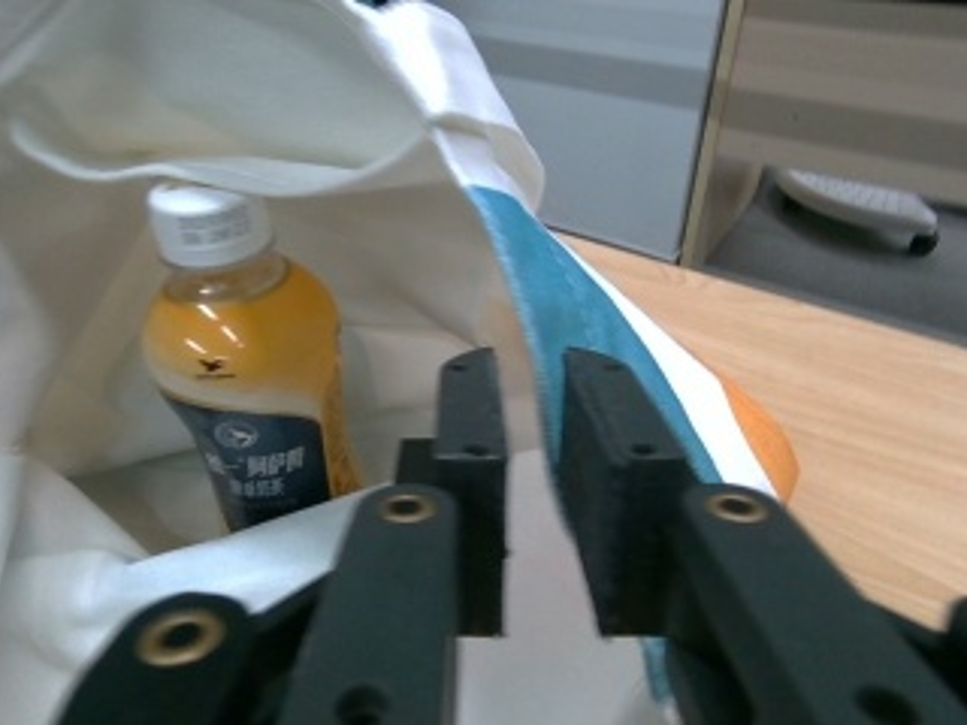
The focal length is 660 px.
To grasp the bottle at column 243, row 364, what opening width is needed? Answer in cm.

~5.5 centimetres.

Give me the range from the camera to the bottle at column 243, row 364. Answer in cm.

~18.5 centimetres.

